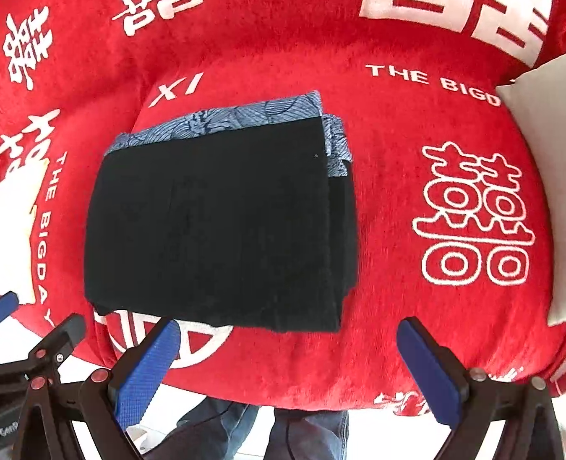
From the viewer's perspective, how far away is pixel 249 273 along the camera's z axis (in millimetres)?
191

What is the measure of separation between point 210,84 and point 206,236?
0.269 m

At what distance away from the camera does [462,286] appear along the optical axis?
227 millimetres

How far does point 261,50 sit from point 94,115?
0.359 meters

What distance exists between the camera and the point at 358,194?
26.0 centimetres

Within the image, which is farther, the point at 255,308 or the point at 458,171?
the point at 458,171

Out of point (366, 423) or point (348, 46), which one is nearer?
point (348, 46)

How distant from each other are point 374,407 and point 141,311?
11.54 inches

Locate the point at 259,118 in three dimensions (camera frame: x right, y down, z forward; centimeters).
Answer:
(-2.1, -9.7, 21.0)

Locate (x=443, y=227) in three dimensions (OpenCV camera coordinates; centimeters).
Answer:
(17.4, -0.5, 24.2)

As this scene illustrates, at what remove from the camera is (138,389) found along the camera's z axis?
72 mm

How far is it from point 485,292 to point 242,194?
281mm

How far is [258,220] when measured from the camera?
0.651 ft

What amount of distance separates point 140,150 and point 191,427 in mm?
470

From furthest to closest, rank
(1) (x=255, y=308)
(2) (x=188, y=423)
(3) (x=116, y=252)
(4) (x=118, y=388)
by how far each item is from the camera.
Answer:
(2) (x=188, y=423) > (3) (x=116, y=252) > (1) (x=255, y=308) > (4) (x=118, y=388)

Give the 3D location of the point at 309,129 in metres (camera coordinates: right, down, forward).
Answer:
(0.021, -0.081, 0.197)

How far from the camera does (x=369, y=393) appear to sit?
0.241m

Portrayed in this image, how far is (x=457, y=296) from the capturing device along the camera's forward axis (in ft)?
0.744

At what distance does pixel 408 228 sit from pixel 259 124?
17.9cm

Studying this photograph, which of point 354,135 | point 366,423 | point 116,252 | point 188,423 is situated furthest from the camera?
point 366,423

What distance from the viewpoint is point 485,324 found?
0.216m

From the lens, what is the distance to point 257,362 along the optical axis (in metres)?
0.254

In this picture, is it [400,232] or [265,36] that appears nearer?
[400,232]
